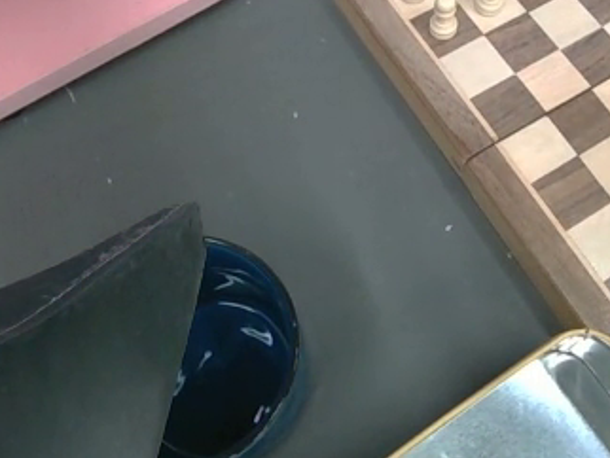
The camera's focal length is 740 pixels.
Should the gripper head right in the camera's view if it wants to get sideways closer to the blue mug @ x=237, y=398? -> no
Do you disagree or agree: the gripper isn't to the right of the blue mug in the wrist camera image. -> disagree
